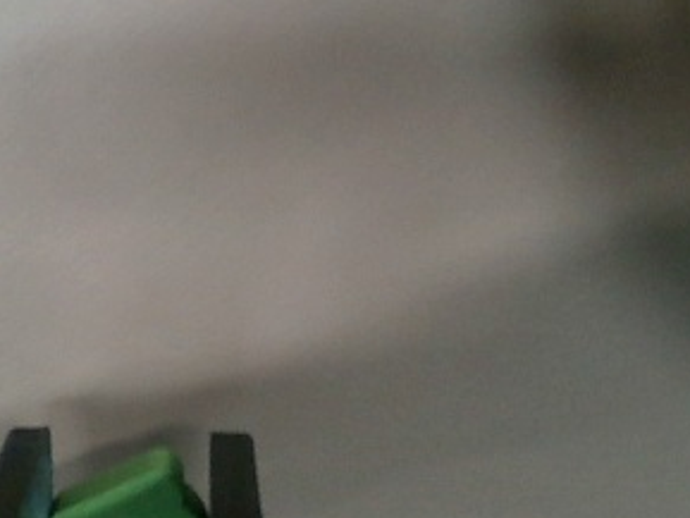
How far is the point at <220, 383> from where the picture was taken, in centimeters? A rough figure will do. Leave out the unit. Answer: 17
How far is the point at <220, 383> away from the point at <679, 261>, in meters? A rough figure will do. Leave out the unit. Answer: 0.09
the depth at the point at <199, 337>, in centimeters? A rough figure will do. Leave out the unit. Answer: 17
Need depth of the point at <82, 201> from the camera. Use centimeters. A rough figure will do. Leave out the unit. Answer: 16
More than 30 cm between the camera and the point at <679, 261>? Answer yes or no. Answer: No.
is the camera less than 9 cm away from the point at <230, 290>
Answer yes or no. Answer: No.
